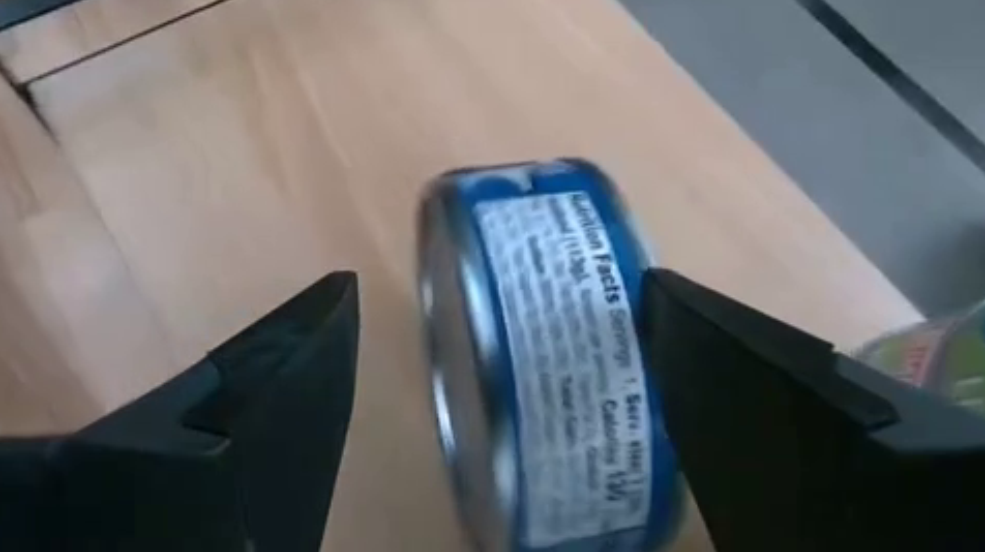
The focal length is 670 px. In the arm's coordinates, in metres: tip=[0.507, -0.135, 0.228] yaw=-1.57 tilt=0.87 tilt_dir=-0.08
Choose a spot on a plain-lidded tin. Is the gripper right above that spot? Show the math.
Plain-lidded tin: pixel (530, 251)
Where the gripper would land: (505, 307)
Gap right in the image ≈ 0.004 m
Gap up in the image ≈ 0.010 m
Image right, in the arm's axes = (cos(yaw), sin(yaw)) = (cos(-1.57), sin(-1.57)) = (0.001, -1.000)
Image up, in the arm's axes = (-sin(yaw), cos(yaw)) = (1.000, 0.001)
Move = gap right × image right + gap up × image up = 0.004 × (0.001, -1.000) + 0.010 × (1.000, 0.001) = (0.010, -0.004) m
Target = tip + move = (0.507, -0.135) + (0.010, -0.004) = (0.517, -0.139) m
Length of the move = √(0.010² + (-0.004)²) = 0.011 m
Lined up (within 0.02 m)? 0.011 < 0.02, so yes
